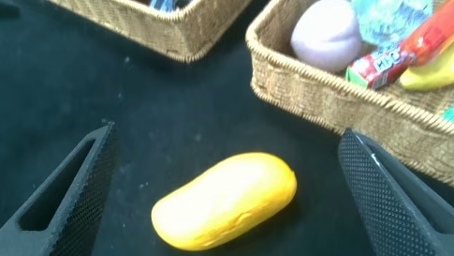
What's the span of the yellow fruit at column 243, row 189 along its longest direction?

Maybe 11.3cm.

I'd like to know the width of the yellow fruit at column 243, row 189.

Maybe 5.7cm.

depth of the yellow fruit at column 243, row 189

23.0cm, roughly.

